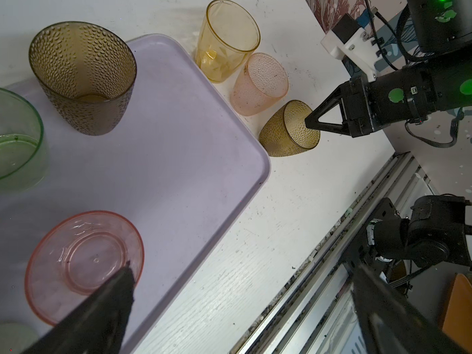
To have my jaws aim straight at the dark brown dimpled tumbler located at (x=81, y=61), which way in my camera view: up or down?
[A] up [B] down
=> [A] up
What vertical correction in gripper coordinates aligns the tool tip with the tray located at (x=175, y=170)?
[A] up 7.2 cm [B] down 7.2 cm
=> [B] down 7.2 cm
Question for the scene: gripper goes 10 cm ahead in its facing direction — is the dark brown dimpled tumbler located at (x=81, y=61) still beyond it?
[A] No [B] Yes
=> [B] Yes
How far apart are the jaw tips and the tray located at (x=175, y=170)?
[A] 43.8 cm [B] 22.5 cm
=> [B] 22.5 cm
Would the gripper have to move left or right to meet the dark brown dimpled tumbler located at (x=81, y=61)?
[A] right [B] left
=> [B] left
